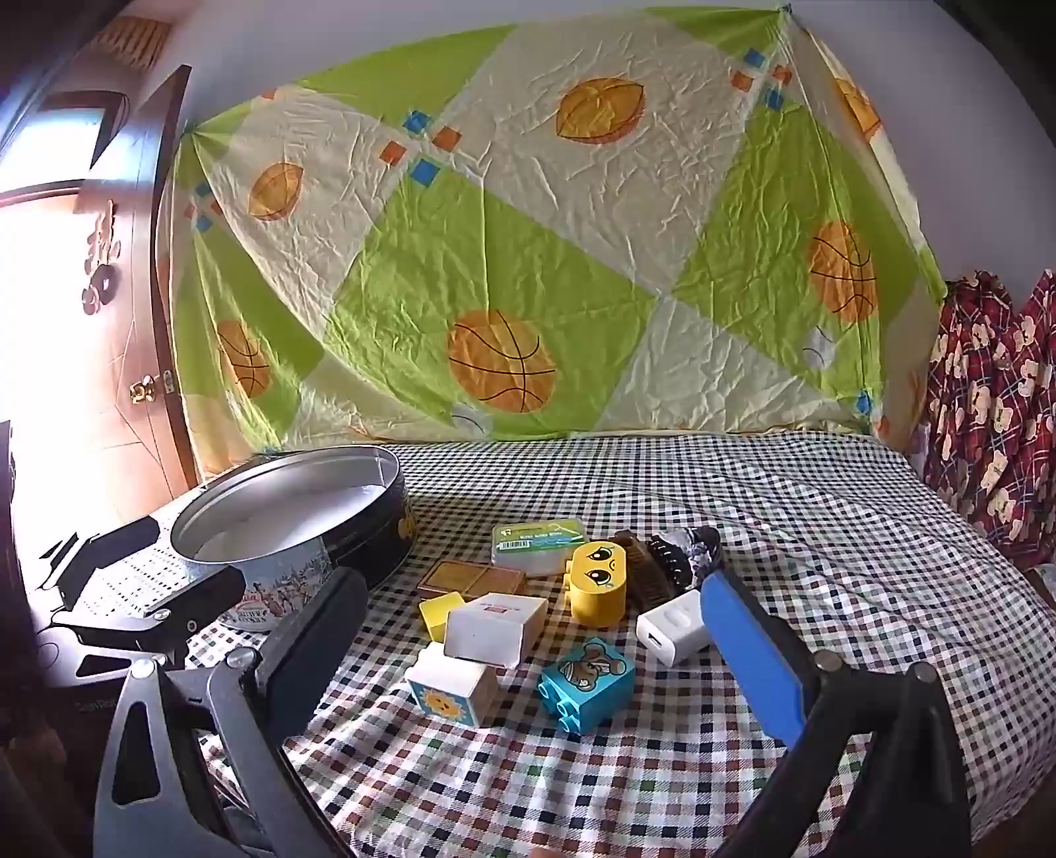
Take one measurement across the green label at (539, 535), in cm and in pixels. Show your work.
Physical span ≈ 7.2 cm
Endpoints: (494, 540), (583, 532)
Span in the image = √((583 - 494)² + (540 - 532)²) = 89 px
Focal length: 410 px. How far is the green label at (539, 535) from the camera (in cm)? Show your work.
Depth = focal length · physical span / span in the image = 410 · 7.2 / 89 = 33.2 cm
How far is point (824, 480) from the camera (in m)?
0.401
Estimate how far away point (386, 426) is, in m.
0.662
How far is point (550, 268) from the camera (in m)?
0.515
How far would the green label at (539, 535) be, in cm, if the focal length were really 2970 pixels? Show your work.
Depth = focal length · physical span / span in the image = 2970 · 7.2 / 89 = 240.3 cm
